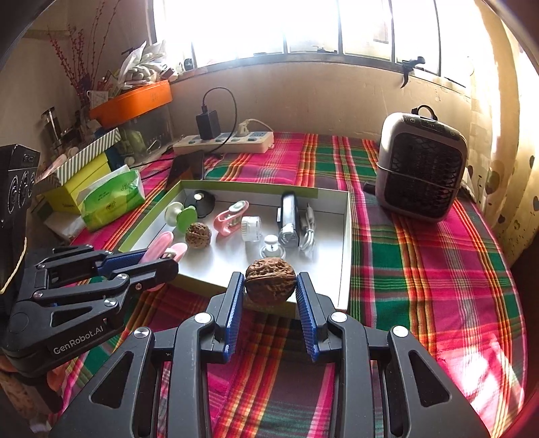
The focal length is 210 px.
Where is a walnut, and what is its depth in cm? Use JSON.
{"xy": [270, 279], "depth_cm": 10.9}
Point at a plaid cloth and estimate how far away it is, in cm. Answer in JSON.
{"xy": [440, 280], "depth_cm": 16.3}
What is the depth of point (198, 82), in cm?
48.5
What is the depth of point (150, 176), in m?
0.40
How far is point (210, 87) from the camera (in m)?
0.49
